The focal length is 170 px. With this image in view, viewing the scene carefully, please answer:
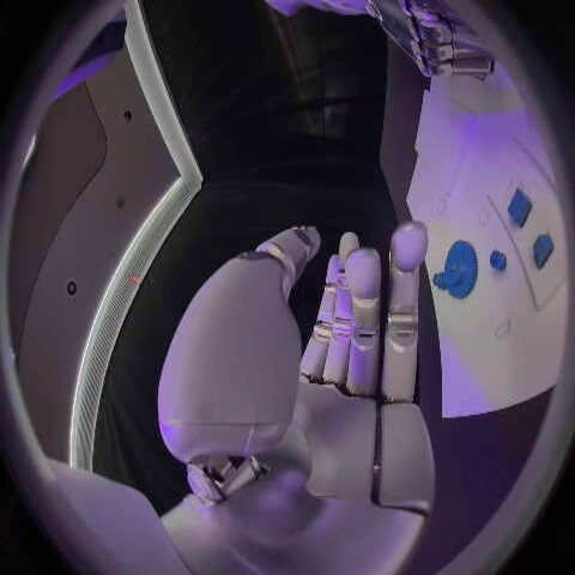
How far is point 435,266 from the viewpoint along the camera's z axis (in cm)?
21.4

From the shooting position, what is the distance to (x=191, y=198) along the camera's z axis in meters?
1.366

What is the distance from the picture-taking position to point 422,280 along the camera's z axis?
0.880ft

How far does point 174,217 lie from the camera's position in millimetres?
1251

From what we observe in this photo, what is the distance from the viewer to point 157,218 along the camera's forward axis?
113.0cm

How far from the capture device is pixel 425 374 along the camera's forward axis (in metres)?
0.216

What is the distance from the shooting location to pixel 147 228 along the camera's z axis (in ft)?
3.515
